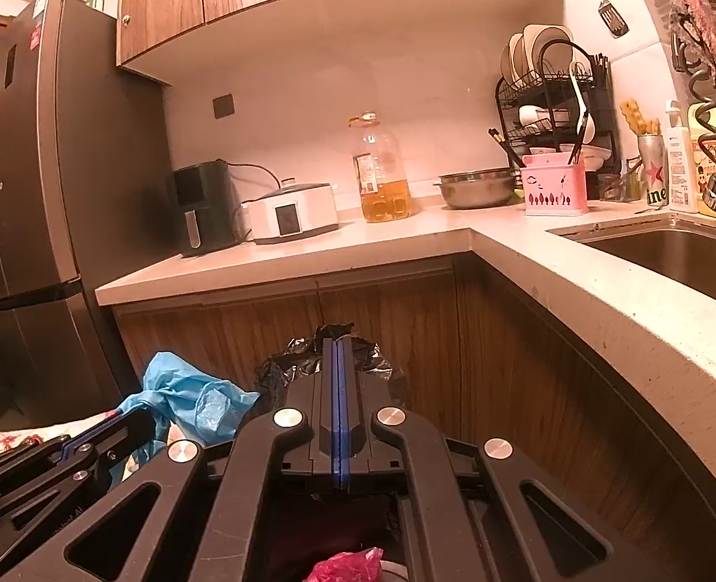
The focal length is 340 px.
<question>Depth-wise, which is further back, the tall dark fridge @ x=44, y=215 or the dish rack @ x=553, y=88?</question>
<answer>the dish rack</answer>
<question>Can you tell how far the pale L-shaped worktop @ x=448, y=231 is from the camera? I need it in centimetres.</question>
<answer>around 65.6cm</answer>
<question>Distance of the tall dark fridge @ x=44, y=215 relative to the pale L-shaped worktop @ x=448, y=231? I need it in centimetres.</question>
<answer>around 97.5cm</answer>
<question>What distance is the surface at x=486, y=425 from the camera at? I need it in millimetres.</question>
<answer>around 738mm</answer>
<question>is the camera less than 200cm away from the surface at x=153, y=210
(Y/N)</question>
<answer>Y</answer>
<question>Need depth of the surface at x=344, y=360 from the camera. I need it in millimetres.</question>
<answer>around 114mm</answer>
